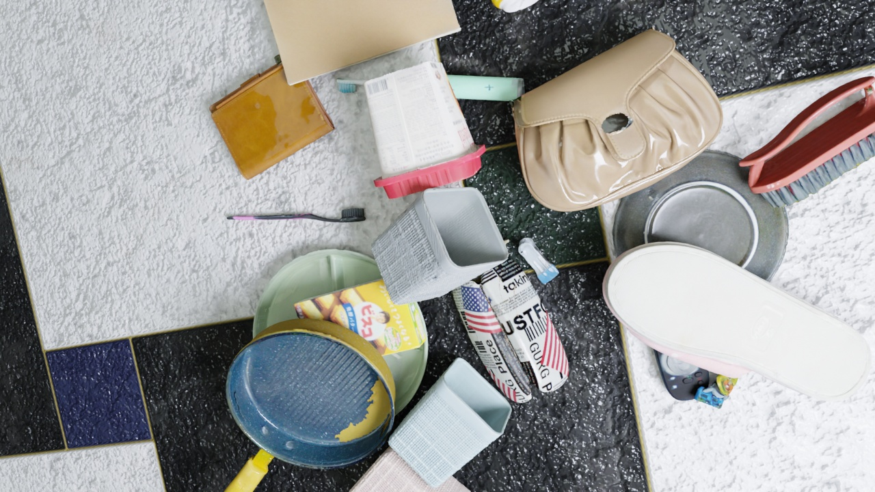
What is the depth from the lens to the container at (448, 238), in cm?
67.5
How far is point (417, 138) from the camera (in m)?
0.62
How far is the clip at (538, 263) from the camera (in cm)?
72.3
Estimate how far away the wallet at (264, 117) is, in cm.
76.8
